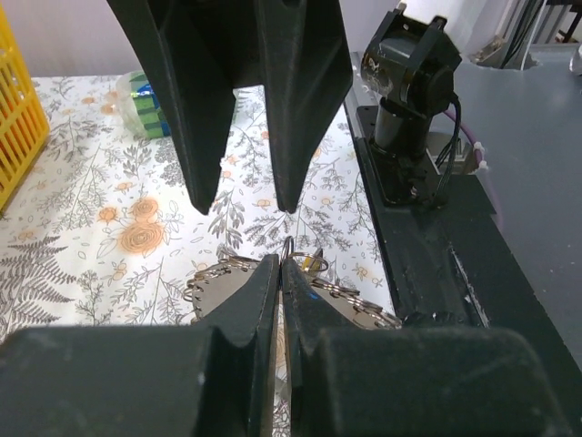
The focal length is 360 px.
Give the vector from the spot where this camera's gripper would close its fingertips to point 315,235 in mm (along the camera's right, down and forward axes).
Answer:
(32, -5, 206)

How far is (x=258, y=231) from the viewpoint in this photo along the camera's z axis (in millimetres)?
360

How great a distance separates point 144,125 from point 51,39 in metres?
0.32

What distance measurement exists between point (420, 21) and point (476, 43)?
1.268ft

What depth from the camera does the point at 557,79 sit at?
57.1 cm

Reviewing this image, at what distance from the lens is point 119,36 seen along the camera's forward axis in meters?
0.60

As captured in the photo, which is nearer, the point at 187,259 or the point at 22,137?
the point at 187,259

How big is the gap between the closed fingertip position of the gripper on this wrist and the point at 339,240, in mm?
208

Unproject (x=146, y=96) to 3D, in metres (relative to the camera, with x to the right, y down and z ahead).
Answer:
(-0.168, -0.154, 0.434)

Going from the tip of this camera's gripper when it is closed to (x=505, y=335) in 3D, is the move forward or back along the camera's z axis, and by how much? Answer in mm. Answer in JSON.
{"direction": "back", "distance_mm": 116}

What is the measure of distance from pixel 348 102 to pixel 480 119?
0.611 ft

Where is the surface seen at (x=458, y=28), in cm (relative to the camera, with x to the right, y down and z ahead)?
(16.1, -17.7, 32.4)

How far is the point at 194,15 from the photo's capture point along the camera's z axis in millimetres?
158

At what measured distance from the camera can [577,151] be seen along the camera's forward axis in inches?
17.42

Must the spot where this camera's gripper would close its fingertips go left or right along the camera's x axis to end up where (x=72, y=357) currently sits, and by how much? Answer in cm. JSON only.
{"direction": "left", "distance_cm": 1.8}

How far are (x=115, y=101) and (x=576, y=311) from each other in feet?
2.04

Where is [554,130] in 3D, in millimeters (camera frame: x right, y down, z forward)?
(365, -123, 475)

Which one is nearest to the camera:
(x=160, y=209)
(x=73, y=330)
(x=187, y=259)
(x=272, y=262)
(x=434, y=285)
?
(x=73, y=330)

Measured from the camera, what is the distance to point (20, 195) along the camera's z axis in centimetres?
40.3

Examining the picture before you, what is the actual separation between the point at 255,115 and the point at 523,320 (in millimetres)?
401

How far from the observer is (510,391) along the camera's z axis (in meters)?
0.03

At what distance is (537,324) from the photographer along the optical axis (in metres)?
0.28

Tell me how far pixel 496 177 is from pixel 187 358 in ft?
1.51

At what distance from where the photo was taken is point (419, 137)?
1.324 feet

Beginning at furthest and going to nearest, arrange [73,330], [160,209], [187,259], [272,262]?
1. [160,209]
2. [187,259]
3. [272,262]
4. [73,330]

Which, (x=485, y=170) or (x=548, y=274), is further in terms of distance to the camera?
(x=485, y=170)

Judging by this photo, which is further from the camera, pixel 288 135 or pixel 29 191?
pixel 29 191
